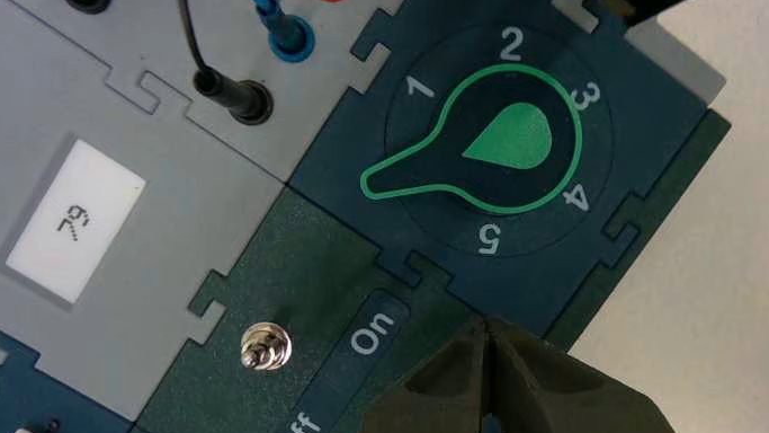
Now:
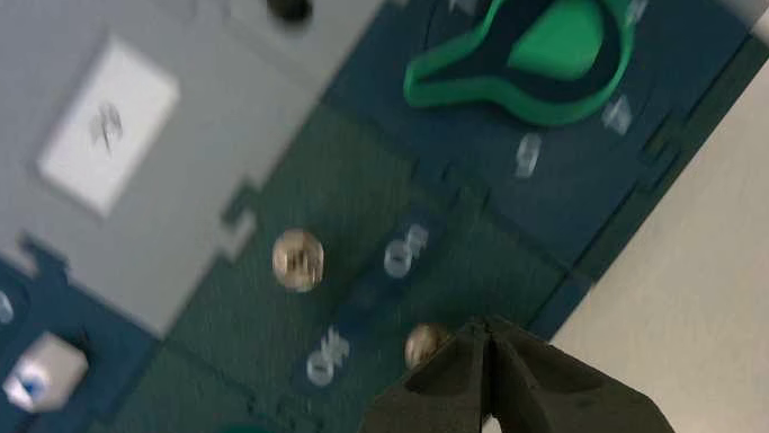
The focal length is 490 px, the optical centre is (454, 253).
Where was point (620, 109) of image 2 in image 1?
[578, 195]
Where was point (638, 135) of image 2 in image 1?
[597, 217]
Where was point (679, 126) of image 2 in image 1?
[638, 206]
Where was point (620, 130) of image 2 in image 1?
[579, 213]
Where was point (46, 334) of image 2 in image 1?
[16, 431]
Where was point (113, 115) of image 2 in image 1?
[80, 213]
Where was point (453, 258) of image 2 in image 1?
[418, 339]
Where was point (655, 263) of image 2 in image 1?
[632, 312]
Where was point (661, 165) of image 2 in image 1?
[621, 243]
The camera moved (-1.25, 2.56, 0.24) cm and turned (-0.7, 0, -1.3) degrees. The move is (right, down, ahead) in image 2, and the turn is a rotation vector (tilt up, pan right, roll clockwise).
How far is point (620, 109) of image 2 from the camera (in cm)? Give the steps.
Same point in image 1: (578, 195)
Lens distortion: small
With the camera's turn undone = (578, 195) rotated by (0.7, 0, 1.3) degrees = (580, 192)
Shift in y = 192 - 109 = 83 px
Pixels from centre = 192 - 253 = -61 px
Depth = (focal length × move down - pixels from centre × move ahead) / shift = (490 × 2.56 - (-61) × 0.24) / 83 = (1254.4 - (-14.64)) / 83 = 1269.04 / 83 = 15.3 cm
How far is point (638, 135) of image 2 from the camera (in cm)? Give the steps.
Same point in image 1: (597, 217)
Lens distortion: small
With the camera's turn undone = (597, 217) rotated by (0.7, 0, 1.3) degrees = (598, 214)
Shift in y = 214 - 135 = 79 px
Pixels from centre = 214 - 253 = -39 px
Depth = (focal length × move down - pixels from centre × move ahead) / shift = (490 × 2.56 - (-39) × 0.24) / 79 = (1254.4 - (-9.36)) / 79 = 1263.76 / 79 = 16.0 cm
